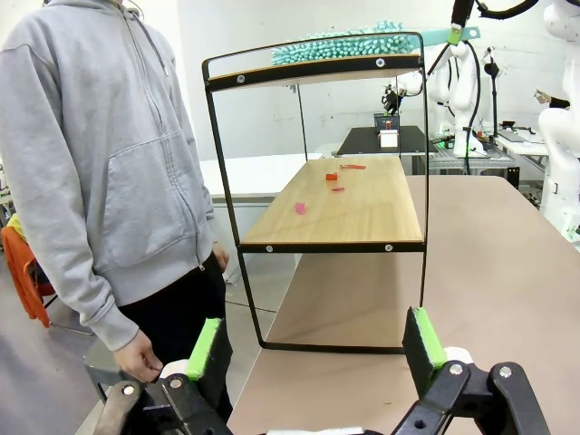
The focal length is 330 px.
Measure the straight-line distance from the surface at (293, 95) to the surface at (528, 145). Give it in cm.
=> From the surface at (293, 95) to the surface at (528, 145) it is 236.5 centimetres.
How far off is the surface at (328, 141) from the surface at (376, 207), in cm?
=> From the surface at (376, 207) to the surface at (328, 141) it is 323.9 centimetres.
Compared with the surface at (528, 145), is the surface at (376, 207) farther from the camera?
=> No
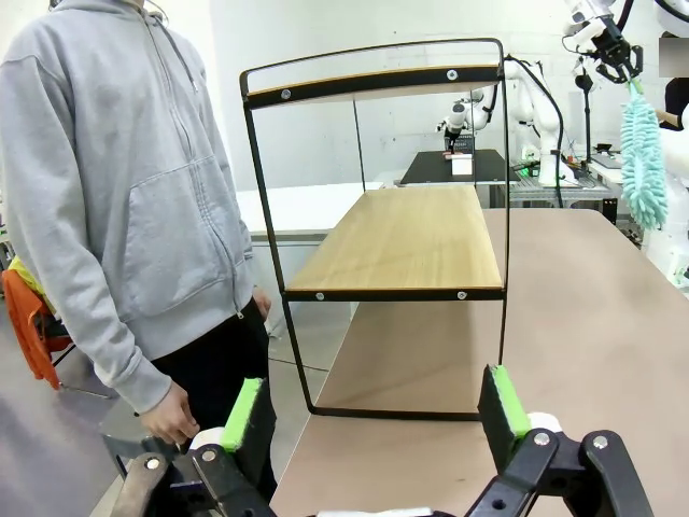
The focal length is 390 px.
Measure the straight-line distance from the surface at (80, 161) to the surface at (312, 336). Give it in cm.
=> From the surface at (80, 161) to the surface at (312, 336) it is 179.5 centimetres.
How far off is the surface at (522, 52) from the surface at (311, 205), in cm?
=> From the surface at (311, 205) to the surface at (522, 52) it is 264.6 centimetres.
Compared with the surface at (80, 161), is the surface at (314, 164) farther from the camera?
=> Yes
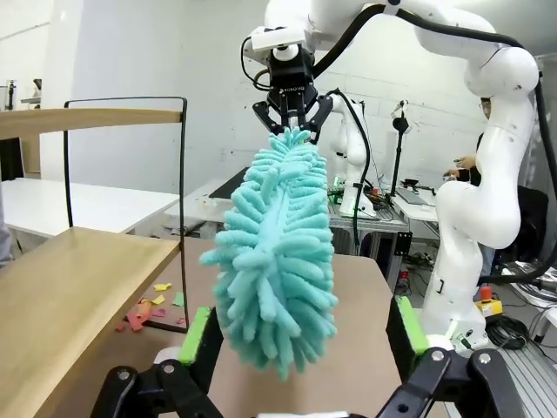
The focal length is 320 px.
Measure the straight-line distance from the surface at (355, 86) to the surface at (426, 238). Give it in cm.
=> From the surface at (355, 86) to the surface at (426, 238) it is 202.2 centimetres.
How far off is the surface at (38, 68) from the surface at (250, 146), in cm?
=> From the surface at (250, 146) to the surface at (38, 68) it is 259.4 centimetres.
